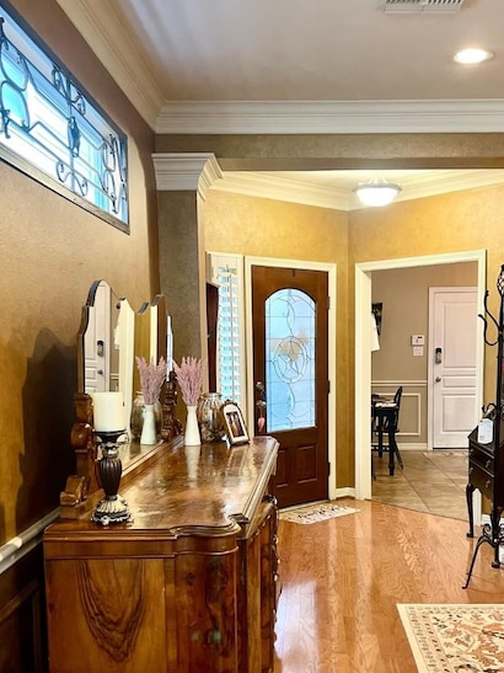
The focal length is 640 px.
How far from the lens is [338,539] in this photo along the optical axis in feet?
15.1

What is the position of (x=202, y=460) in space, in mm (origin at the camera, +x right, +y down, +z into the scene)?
(-201, 508, 2584)

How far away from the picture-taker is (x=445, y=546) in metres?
4.40

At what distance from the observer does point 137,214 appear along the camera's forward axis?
3372mm

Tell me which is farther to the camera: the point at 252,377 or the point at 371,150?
the point at 252,377

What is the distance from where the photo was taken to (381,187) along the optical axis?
5.02 meters

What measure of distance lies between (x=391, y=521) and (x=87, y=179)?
3721 millimetres

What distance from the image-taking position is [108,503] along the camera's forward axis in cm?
173

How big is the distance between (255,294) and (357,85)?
2.20m

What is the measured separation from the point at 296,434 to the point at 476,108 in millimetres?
2949

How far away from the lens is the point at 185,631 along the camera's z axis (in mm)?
1624

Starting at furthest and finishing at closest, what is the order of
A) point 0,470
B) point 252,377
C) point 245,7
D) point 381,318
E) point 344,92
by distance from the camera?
point 381,318
point 252,377
point 344,92
point 245,7
point 0,470

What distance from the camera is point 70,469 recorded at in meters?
2.25

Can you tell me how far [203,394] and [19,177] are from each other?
4.93 ft

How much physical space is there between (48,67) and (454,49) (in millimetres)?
1826

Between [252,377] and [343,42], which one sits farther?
[252,377]

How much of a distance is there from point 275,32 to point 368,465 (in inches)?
157

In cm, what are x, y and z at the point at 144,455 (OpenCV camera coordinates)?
(-43, 48, 255)

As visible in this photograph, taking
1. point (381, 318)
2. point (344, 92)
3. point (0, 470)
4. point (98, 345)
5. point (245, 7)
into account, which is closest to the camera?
point (0, 470)

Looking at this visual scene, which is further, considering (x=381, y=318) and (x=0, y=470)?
(x=381, y=318)

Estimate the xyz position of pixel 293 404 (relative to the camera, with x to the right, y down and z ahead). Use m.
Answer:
(0.36, 0.60, 5.56)

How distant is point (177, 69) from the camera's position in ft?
10.8

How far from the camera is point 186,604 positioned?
1628 millimetres
